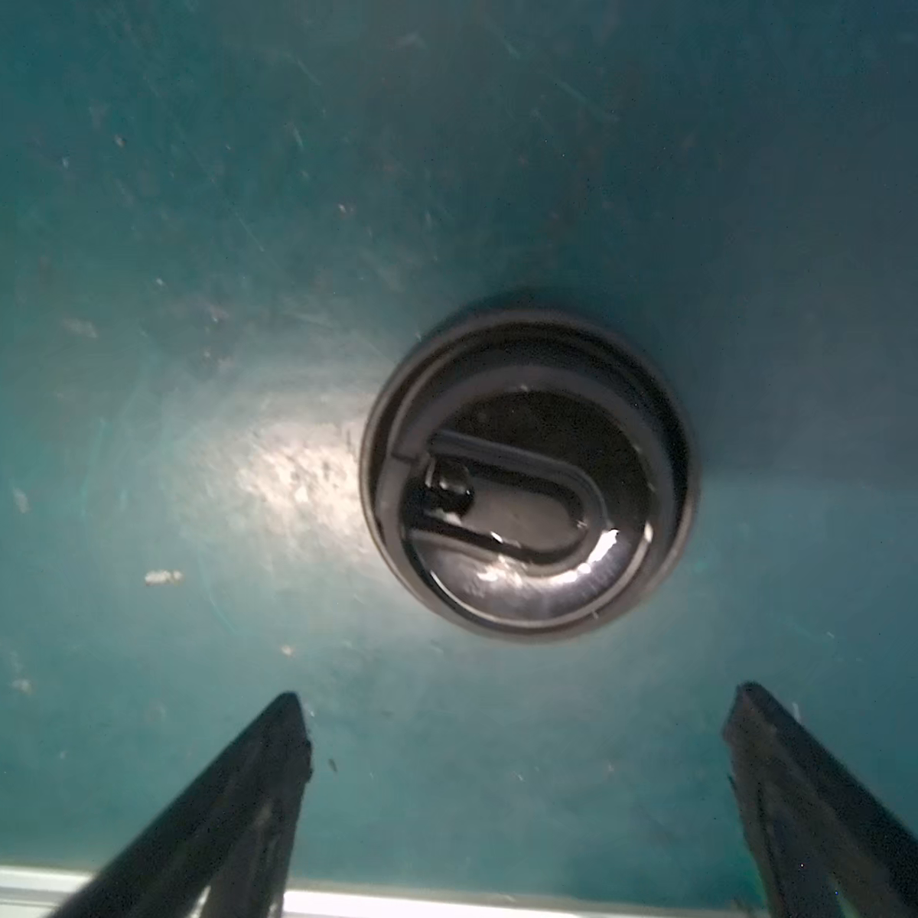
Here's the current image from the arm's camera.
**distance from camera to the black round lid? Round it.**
12 cm.

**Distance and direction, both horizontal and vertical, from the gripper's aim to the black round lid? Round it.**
Right by 1 cm, then up by 3 cm.

